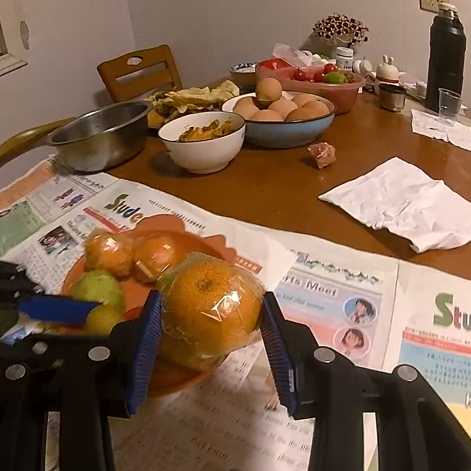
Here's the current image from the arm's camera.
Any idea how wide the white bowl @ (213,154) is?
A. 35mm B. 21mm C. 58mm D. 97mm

D.

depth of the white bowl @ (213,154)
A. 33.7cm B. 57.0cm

A.

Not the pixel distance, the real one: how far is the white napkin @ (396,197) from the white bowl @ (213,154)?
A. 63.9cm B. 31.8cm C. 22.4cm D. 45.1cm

C.

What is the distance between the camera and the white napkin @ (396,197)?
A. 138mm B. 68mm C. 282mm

C.

